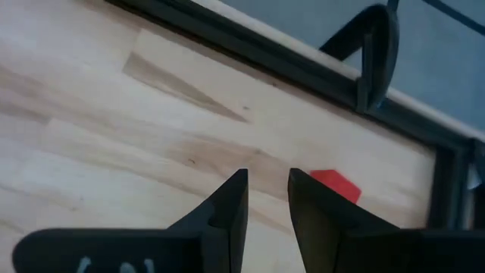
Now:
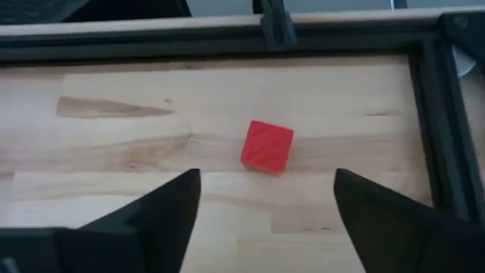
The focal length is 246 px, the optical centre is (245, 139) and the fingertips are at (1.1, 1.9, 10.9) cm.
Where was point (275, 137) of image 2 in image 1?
[350, 191]
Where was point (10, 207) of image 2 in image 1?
[35, 156]
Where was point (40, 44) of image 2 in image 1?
out of view
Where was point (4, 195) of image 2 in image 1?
[25, 137]
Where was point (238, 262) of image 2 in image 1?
out of view
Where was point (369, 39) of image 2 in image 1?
[421, 130]
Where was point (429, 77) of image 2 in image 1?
[450, 180]
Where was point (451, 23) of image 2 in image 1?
[478, 148]
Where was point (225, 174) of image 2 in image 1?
[276, 199]
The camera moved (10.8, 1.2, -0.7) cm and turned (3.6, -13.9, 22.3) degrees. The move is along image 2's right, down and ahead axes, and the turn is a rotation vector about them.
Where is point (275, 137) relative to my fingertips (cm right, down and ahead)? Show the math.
Same point in image 1: (350, 191)
Lens distortion: small
Corrected for the turn = (350, 191) rotated by (-3.6, 13.9, -22.3) degrees = (449, 152)
Shift in x = 449 - 275 = 174 px
Pixels from centre = 449 - 245 = 204 px
Depth = (focal length · move right - pixels from centre · move ahead) / shift = (246 · 10.8 - 204 · (-0.7)) / 174 = (2656.8 - (-142.8)) / 174 = 2799.6 / 174 = 16.1 cm
Right of the camera = (x - centre x) · depth / focal length = (275 - 245) · 16.1 / 246 = 2.0 cm
Down from the camera = (y - centre y) · depth / focal length = (137 - 139) · 16.1 / 246 = -0.1 cm
From the fingertips = (right, down, depth) - fingertips = (2.0, -0.1, 16.1) - (1.1, 1.9, 10.9) = (0.9, -2.0, 5.2) cm
Is that point where the fingertips would close? no
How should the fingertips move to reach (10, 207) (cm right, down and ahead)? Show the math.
Same point in image 1: (35, 156)
Lens distortion: small
Corrected for the turn = (35, 156) rotated by (-3.6, 13.9, -22.3) degrees = (139, 226)
Shift in x = 139 - 10 = 129 px
Pixels from centre = 139 - 245 = -106 px
Depth = (focal length · move right - pixels from centre · move ahead) / shift = (246 · 10.8 - (-106) · (-0.7)) / 129 = (2656.8 - 74.2) / 129 = 2582.6 / 129 = 20.0 cm
Right of the camera ≈ -19.4 cm
Down from the camera ≈ 5.6 cm
From the fingertips = (right, down, depth) - fingertips = (-19.4, 5.6, 20.0) - (1.1, 1.9, 10.9) = (-20.5, 3.7, 9.1) cm
Is that point where the fingertips would close? no
